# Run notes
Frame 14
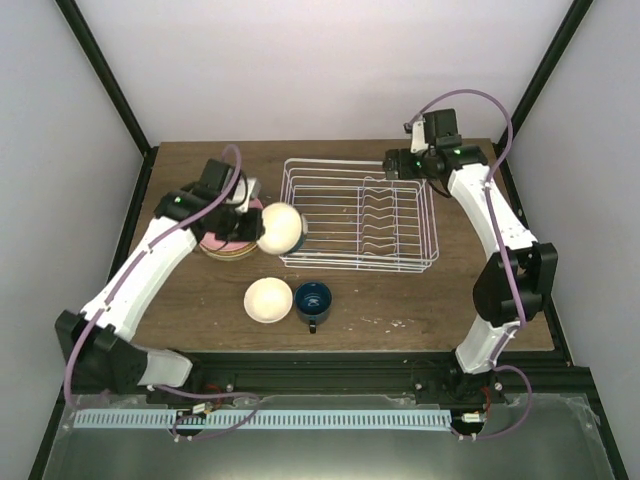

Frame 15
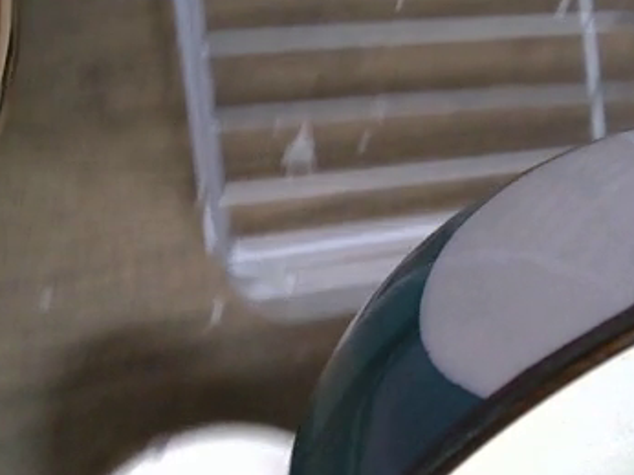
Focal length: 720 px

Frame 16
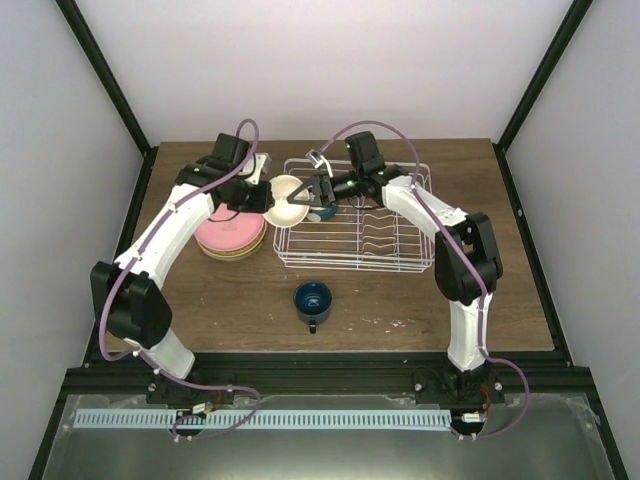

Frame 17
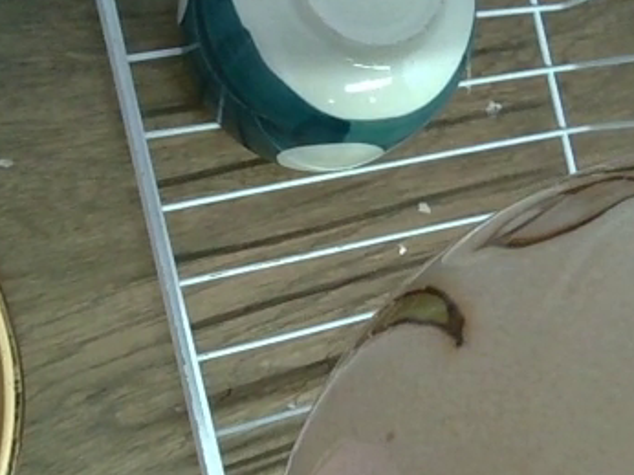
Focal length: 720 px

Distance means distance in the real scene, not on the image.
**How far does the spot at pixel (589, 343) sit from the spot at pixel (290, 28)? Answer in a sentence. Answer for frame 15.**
The direct distance between the spot at pixel (290, 28) and the spot at pixel (589, 343) works out to 27.6 centimetres.

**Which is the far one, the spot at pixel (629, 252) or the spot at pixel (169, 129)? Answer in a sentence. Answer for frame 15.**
When the spot at pixel (629, 252) and the spot at pixel (169, 129) are compared by camera distance, the farther is the spot at pixel (169, 129).

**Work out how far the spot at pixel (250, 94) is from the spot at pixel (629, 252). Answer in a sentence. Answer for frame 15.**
Between the spot at pixel (250, 94) and the spot at pixel (629, 252), the distance is 25.6 centimetres.

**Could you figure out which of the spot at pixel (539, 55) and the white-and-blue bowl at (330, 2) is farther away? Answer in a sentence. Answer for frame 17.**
Depth comparison of the spot at pixel (539, 55) and the white-and-blue bowl at (330, 2): the farther is the spot at pixel (539, 55).

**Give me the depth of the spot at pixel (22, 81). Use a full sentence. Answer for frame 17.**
The camera's distance to the spot at pixel (22, 81) comes out to 27.9 centimetres.

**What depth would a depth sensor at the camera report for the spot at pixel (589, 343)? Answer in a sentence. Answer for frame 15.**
The camera is separated from the spot at pixel (589, 343) by 6.1 centimetres.

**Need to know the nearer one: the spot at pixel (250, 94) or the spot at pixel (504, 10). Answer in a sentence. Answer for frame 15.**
For the spot at pixel (250, 94) versus the spot at pixel (504, 10), closer to the camera is the spot at pixel (250, 94).

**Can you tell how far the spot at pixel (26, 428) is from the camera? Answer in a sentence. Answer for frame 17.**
The camera is separated from the spot at pixel (26, 428) by 26.4 centimetres.

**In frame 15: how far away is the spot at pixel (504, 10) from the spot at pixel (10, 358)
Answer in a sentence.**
The spot at pixel (10, 358) and the spot at pixel (504, 10) are 27.5 centimetres apart.

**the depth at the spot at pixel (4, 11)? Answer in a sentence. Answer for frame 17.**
The spot at pixel (4, 11) appears at a camera distance of 28.0 centimetres.

